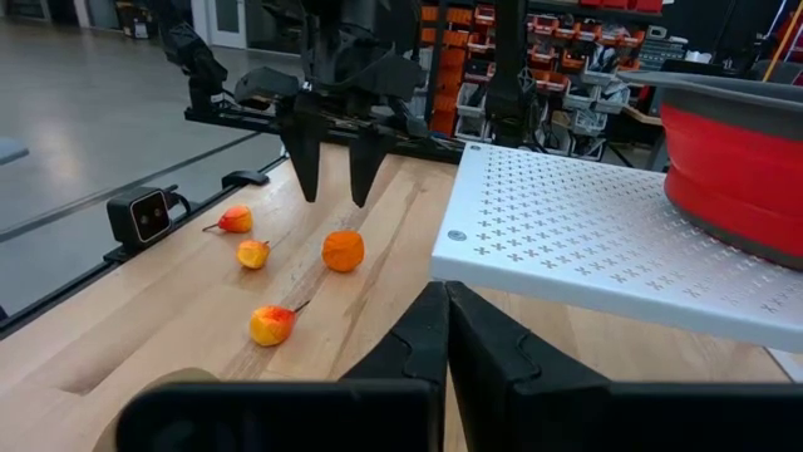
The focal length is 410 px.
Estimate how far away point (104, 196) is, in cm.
224.1
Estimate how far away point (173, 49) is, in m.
0.748
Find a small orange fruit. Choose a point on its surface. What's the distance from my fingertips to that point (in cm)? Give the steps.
Where the fingertips would meet: at (443, 298), depth: about 10.9 cm
Small orange fruit: at (271, 319), depth: about 30.3 cm
Ahead = object depth - fingertip depth = 30.3 - 10.9 = 19.4 cm
Right of the fingertips: about -10.9 cm
Down from the fingertips: about 4.9 cm
Total distance = sqrt(ahead^2 + right^2 + down^2) = sqrt(19.4^2 + (-10.9)^2 + 4.9^2) = 22.8 cm
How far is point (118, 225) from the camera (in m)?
0.384
